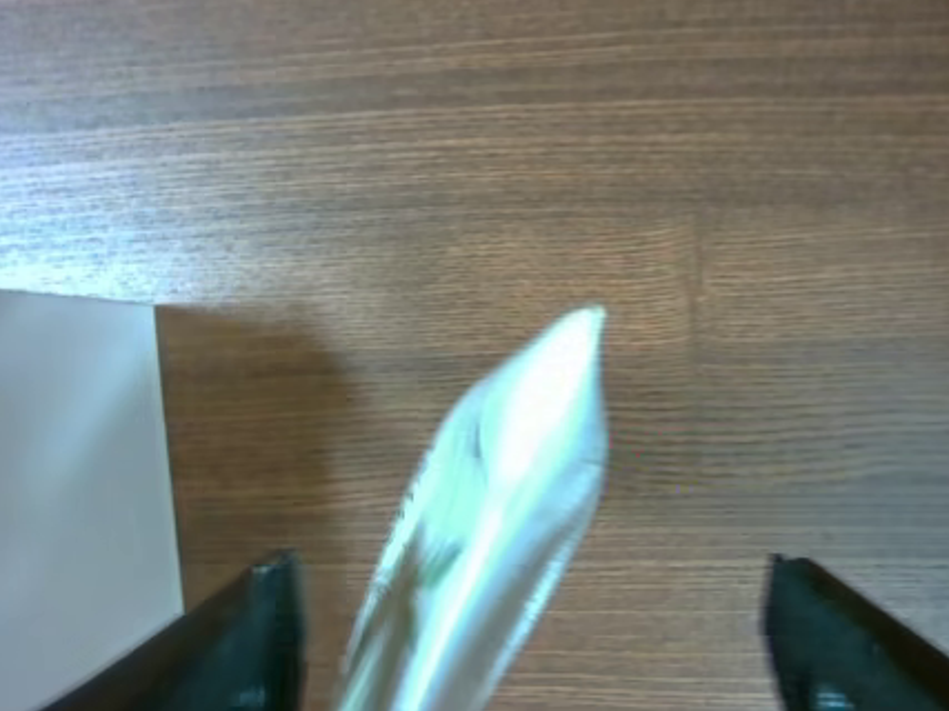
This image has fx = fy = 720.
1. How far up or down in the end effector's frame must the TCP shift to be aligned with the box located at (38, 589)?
It's 82 millimeters down.
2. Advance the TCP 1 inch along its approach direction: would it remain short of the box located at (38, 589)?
yes
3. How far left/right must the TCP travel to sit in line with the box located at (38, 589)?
From here, 146 millimeters left.
